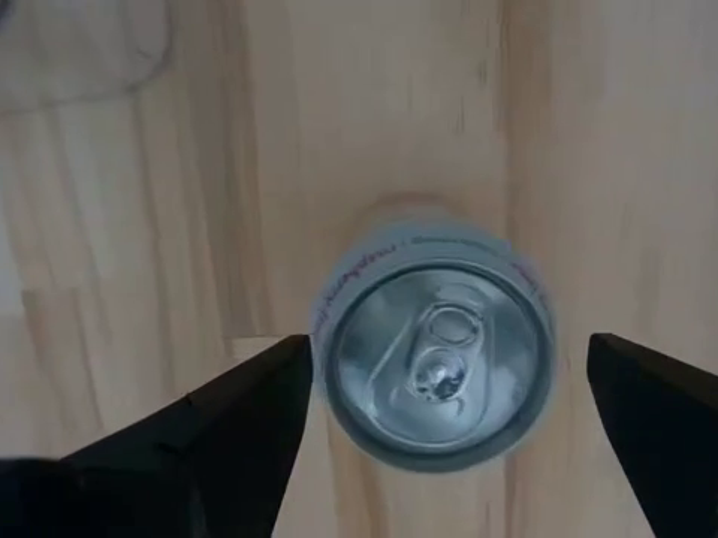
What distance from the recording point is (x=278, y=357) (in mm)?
94

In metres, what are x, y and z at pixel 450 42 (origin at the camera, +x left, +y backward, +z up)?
(-0.040, -0.208, 0.099)

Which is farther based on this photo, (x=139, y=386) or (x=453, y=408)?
(x=139, y=386)

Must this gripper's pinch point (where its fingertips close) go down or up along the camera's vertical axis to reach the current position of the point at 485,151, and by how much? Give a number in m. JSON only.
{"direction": "up", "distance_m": 0.074}

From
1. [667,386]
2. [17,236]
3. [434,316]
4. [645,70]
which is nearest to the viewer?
[667,386]

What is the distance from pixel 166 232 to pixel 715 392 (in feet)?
0.723

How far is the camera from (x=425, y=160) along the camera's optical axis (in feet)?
0.721

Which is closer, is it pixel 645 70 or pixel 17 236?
pixel 645 70

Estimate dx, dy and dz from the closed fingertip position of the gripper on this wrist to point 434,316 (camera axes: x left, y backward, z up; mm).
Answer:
(2, -2, 10)

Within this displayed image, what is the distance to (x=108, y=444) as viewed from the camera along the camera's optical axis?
0.065 meters

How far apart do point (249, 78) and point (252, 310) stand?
10.6 centimetres

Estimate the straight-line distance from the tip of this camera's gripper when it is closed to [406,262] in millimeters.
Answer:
24

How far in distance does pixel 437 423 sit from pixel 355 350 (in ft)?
0.088

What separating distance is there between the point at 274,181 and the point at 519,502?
21.3 cm

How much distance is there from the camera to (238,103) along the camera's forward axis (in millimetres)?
219

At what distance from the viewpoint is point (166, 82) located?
0.218 meters

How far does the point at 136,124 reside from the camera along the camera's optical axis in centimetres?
22.3

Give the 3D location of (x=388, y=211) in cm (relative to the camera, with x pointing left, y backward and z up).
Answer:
(-1.4, -22.6, 2.7)

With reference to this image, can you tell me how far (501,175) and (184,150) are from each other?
0.144m

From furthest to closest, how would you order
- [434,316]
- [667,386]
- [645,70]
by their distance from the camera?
[645,70] > [434,316] > [667,386]

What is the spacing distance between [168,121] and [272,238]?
68 millimetres

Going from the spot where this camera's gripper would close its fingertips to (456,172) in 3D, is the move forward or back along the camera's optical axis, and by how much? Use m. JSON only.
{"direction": "forward", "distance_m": 0.112}

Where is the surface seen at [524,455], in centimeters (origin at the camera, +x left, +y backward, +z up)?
(-8.8, -25.0, -10.0)

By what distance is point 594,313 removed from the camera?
231 millimetres

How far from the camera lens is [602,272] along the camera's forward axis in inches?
8.92

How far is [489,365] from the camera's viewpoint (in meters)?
0.112

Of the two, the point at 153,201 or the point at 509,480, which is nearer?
the point at 153,201
